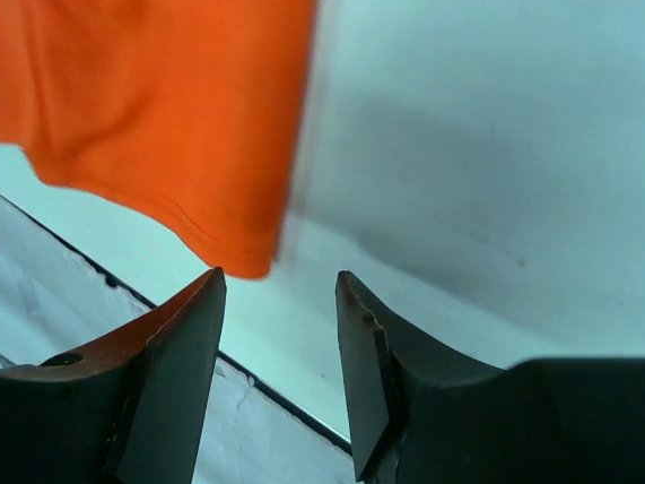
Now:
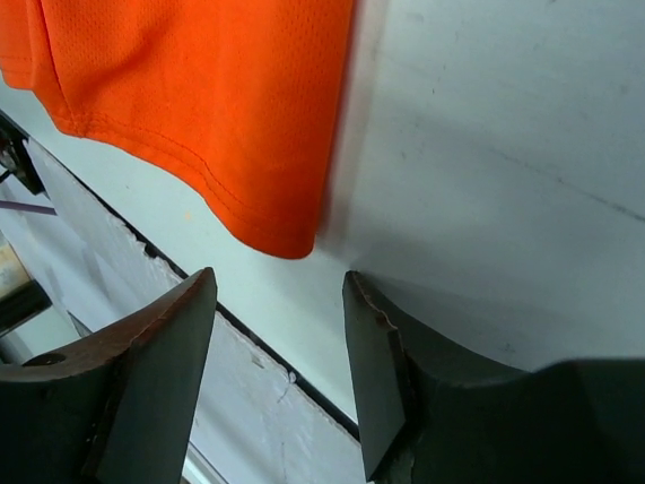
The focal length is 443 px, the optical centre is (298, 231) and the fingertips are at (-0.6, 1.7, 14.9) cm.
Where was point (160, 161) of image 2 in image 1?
[136, 205]
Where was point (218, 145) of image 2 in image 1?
[193, 194]
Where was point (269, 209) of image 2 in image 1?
[238, 243]
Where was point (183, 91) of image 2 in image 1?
[161, 152]
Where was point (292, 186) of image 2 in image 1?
[256, 228]
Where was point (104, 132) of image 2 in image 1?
[85, 183]
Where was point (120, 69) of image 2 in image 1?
[103, 135]
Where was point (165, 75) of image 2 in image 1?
[148, 140]
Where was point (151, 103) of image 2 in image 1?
[131, 161]
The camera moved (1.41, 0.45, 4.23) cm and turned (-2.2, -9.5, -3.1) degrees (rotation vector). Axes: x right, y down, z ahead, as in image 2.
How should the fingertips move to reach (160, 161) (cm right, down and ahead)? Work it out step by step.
In image 1: (136, 205)
Lens distortion: small
Corrected for the turn = (136, 205) rotated by (2.2, 9.5, 3.1) degrees = (217, 183)
Parallax in x = 217 − 160 = 57 px
Pixels from centre = 217 − 298 = -81 px
Depth = (focal length × move right − pixels from centre × move ahead) / parallax = (443 × 1.41 − (-81) × 4.23) / 57 = (624.63 − (-342.63)) / 57 = 967.26 / 57 = 17.0 cm
Right of the camera = (x − centre x) × depth / focal length = (160 − 298) × 17.0 / 443 = -5.3 cm
Down from the camera = (y − centre y) × depth / focal length = (161 − 231) × 17.0 / 443 = -2.7 cm
From the fingertips = (right, down, depth) − fingertips = (-5.3, -2.7, 17.0) − (-0.6, 1.7, 14.9) = (-4.7, -4.4, 2.1) cm
Between the fingers? no
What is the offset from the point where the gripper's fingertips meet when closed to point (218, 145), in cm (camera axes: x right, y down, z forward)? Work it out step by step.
In image 1: (193, 194)
Lens distortion: small
Corrected for the turn = (193, 194) rotated by (2.2, 9.5, 3.1) degrees = (271, 174)
Parallax in x = 271 − 218 = 53 px
Pixels from centre = 271 − 298 = -27 px
Depth = (focal length × move right − pixels from centre × move ahead) / parallax = (443 × 1.41 − (-27) × 4.23) / 53 = (624.63 − (-114.21)) / 53 = 738.84 / 53 = 13.9 cm
Right of the camera = (x − centre x) × depth / focal length = (218 − 298) × 13.9 / 443 = -2.5 cm
Down from the camera = (y − centre y) × depth / focal length = (145 − 231) × 13.9 / 443 = -2.7 cm
From the fingertips = (right, down, depth) − fingertips = (-2.5, -2.7, 13.9) − (-0.6, 1.7, 14.9) = (-1.9, -4.4, -1.0) cm
Between the fingers? no
